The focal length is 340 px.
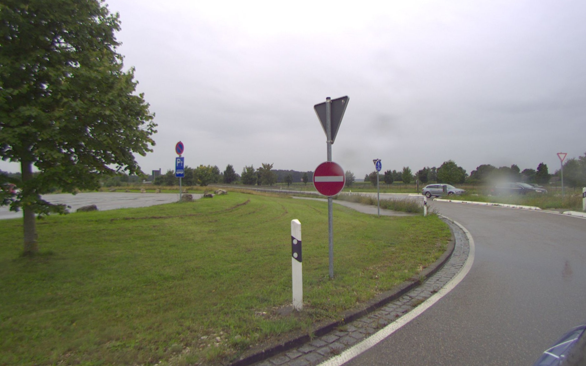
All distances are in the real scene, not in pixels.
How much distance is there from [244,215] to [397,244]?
6.37 m

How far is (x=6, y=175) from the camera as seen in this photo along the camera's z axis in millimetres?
4953

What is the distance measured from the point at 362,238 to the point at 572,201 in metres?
16.8

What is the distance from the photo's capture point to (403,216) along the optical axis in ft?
60.2

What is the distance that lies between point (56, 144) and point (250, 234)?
5.63 meters

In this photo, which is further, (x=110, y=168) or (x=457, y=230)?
(x=457, y=230)

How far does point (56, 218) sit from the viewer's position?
916 cm

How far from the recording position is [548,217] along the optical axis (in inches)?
615

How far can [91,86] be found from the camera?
5.00 metres

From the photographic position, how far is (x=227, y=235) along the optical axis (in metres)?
9.58

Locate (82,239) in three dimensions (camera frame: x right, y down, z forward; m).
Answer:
(-4.86, 1.25, 7.72)

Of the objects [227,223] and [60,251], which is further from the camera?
[227,223]

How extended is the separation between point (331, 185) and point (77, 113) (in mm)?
4281

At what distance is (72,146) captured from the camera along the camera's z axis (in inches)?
243

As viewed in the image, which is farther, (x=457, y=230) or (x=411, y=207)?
(x=411, y=207)

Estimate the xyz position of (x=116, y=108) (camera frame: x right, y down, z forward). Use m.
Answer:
(-2.80, -1.14, 5.32)

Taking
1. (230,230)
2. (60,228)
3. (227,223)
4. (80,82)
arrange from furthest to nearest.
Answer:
(227,223) > (230,230) > (60,228) > (80,82)

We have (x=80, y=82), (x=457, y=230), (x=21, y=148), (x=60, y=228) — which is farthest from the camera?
(x=457, y=230)

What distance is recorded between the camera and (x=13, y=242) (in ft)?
23.2

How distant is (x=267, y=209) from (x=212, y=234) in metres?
7.40

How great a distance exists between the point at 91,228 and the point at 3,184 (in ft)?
13.6

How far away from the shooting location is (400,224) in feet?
46.3

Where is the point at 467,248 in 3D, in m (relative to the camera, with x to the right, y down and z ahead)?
(4.48, 1.63, 8.95)
